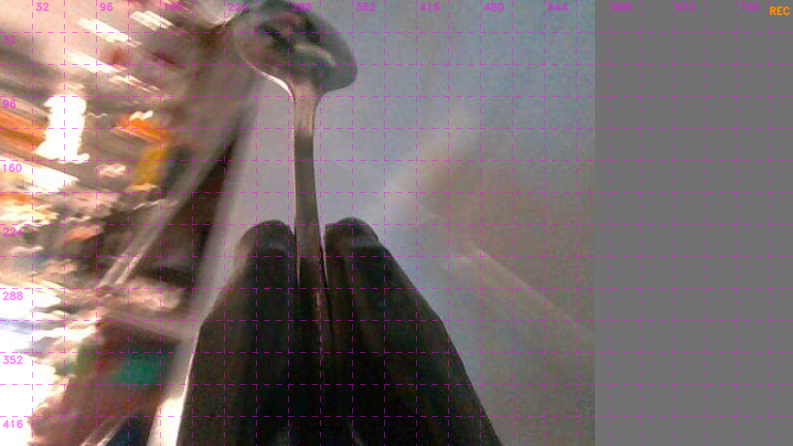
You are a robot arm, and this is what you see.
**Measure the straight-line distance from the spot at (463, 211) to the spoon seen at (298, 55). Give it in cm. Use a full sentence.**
Measured point to point, the spot at (463, 211) and the spoon seen at (298, 55) are 7.5 cm apart.

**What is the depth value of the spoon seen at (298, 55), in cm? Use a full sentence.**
The spoon seen at (298, 55) lies at roughly 13.3 cm from the camera.

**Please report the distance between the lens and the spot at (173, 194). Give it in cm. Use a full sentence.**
The spot at (173, 194) has a depth from the camera of 79.9 cm.

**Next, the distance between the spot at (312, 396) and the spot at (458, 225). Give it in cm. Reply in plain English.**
Straight-line distance, the spot at (312, 396) to the spot at (458, 225): 8.0 cm.

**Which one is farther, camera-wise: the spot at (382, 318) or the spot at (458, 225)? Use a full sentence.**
Between the spot at (382, 318) and the spot at (458, 225), the more distant from the lens is the spot at (458, 225).

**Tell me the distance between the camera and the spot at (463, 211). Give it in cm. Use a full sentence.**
The spot at (463, 211) appears at a camera distance of 12.1 cm.

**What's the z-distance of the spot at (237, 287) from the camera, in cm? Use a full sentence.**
The picture puts the spot at (237, 287) at a depth of 6.7 cm.

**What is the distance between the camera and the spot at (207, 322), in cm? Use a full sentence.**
The distance from the camera to the spot at (207, 322) comes out to 6.4 cm.

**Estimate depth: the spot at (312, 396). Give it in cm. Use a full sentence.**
From the viewpoint of this photo, the spot at (312, 396) is 6.4 cm away.

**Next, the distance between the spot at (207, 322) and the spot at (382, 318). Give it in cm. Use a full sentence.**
Taking depth into account, the spot at (207, 322) and the spot at (382, 318) are 2.8 cm apart.

